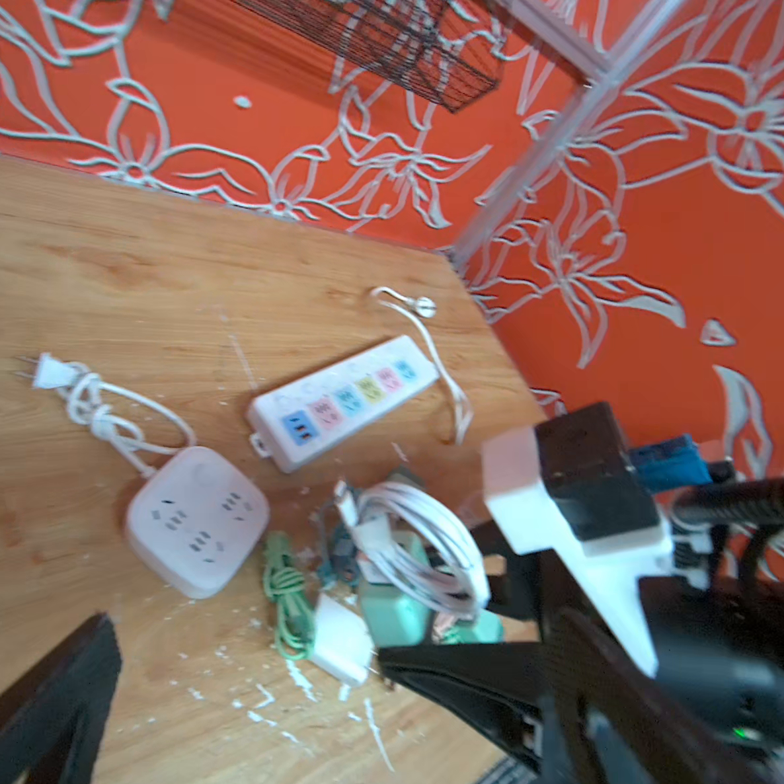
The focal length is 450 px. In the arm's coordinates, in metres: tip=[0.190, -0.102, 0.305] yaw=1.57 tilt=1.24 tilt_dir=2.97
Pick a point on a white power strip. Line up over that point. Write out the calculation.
White power strip: pixel (319, 408)
Spot straight below the gripper: (117, 756)
Error right in the picture: about 0.126 m
Error up in the picture: about 0.290 m
Picture right, in the arm's axes = (cos(yaw), sin(yaw)) = (cos(1.57), sin(1.57)) = (0.001, 1.000)
Picture up, in the arm's axes = (-sin(yaw), cos(yaw)) = (-1.000, 0.001)
Move = error right * picture right + error up * picture up = 0.126 * (0.001, 1.000) + 0.290 * (-1.000, 0.001) = (-0.290, 0.126) m
Target = tip + move = (0.190, -0.102) + (-0.290, 0.126) = (-0.100, 0.024) m
Length of the move = sqrt((-0.290)^2 + 0.126^2) = 0.316 m
Already lined up (within 0.02 m)? 0.316 >= 0.02, so no
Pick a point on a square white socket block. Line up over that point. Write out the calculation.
Square white socket block: pixel (200, 510)
Spot straight below the gripper: (117, 756)
Error right in the picture: about 0.017 m
Error up in the picture: about 0.150 m
Picture right, in the arm's axes = (cos(yaw), sin(yaw)) = (cos(1.57), sin(1.57)) = (0.001, 1.000)
Picture up, in the arm's axes = (-sin(yaw), cos(yaw)) = (-1.000, 0.001)
Move = error right * picture right + error up * picture up = 0.017 * (0.001, 1.000) + 0.150 * (-1.000, 0.001) = (-0.150, 0.017) m
Target = tip + move = (0.190, -0.102) + (-0.150, 0.017) = (0.040, -0.085) m
Length of the move = sqrt((-0.150)^2 + 0.017^2) = 0.151 m
Already lined up (within 0.02 m)? 0.151 >= 0.02, so no
